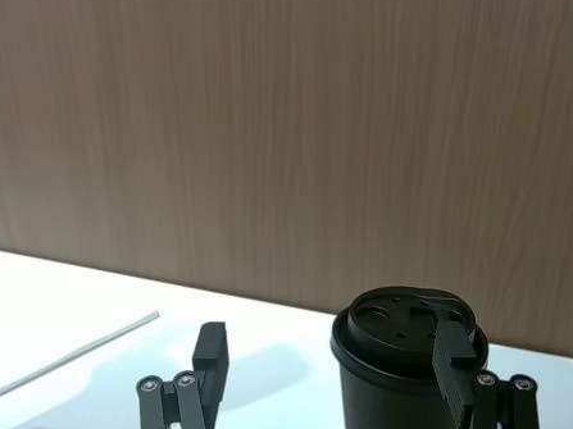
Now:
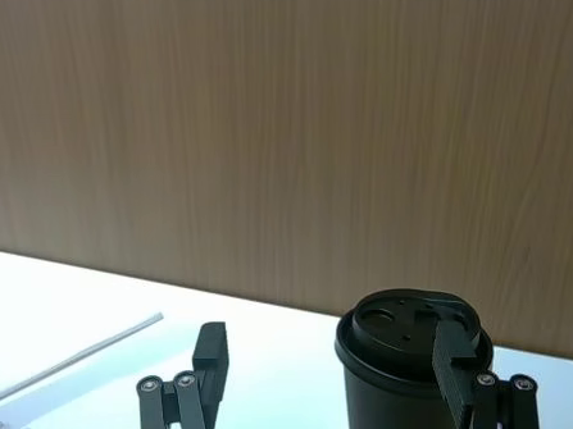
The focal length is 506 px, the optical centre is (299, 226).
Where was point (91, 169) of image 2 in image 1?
[87, 168]
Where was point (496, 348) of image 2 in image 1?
[491, 346]
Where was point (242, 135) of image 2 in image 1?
[239, 133]
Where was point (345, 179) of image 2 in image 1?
[341, 178]
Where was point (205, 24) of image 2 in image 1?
[201, 23]
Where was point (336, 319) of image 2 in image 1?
[331, 317]
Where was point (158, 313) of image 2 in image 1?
[154, 311]
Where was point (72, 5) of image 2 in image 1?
[68, 3]
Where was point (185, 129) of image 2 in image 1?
[181, 128]
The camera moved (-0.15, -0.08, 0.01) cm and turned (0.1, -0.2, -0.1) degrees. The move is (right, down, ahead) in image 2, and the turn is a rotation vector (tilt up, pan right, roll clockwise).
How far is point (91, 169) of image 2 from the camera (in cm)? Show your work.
Match in image 1: (87, 168)
Lens distortion: small
Without the rotation = (87, 168) rotated by (-0.1, 0.2, 0.1) degrees = (89, 169)
Disparity in x = 89 - 91 = -2 px, too small to triangulate
Estimated depth: about 52.8 cm
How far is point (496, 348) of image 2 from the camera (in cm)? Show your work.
Match in image 1: (491, 346)
Lens distortion: small
Without the rotation = (491, 346) rotated by (-0.1, 0.2, 0.1) degrees = (493, 347)
Disparity in x = 493 - 496 = -3 px, too small to triangulate
Estimated depth: about 44.8 cm
